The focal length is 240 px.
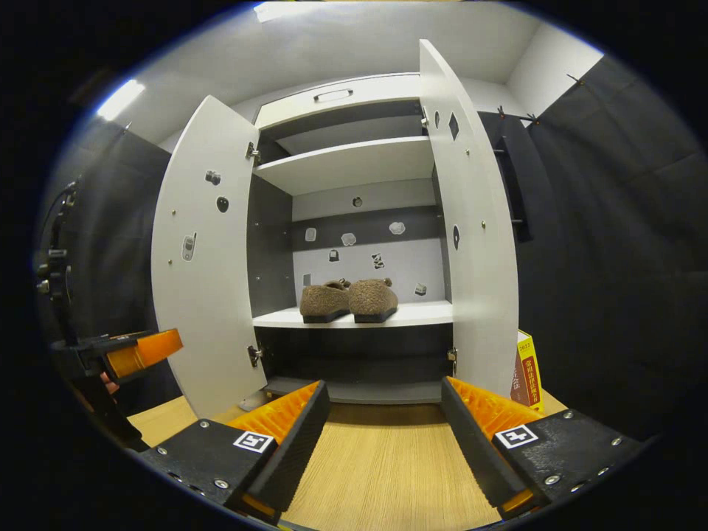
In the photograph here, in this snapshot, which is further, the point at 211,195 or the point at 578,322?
the point at 578,322

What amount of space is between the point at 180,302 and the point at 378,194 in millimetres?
677

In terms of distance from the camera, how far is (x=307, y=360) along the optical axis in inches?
27.15

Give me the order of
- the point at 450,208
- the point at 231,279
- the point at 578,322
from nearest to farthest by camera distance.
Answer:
the point at 450,208 → the point at 231,279 → the point at 578,322

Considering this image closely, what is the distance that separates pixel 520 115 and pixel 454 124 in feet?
3.688

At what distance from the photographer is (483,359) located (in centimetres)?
23.3

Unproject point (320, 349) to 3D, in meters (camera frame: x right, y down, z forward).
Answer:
(-0.119, 0.319, 0.747)

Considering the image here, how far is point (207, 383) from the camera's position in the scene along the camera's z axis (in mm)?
346

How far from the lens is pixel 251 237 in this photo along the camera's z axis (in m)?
0.581

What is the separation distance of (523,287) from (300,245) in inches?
34.03

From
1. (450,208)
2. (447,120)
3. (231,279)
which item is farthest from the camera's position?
(231,279)

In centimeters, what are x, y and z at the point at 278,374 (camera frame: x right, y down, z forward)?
(-22.3, 34.5, 57.9)

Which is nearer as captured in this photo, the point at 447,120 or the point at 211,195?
the point at 447,120

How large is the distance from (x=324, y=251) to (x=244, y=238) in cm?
31.1

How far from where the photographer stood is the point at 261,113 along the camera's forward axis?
559 mm

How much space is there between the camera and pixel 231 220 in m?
0.492

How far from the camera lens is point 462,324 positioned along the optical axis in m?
0.349

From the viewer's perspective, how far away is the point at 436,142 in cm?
39.9

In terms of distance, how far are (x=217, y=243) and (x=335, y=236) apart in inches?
16.52

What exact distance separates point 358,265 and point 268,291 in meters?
0.305

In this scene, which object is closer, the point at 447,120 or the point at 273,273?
the point at 447,120

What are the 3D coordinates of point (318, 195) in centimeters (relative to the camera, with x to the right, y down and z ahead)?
(-13.3, -28.7, 81.1)

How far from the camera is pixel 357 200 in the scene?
0.779m
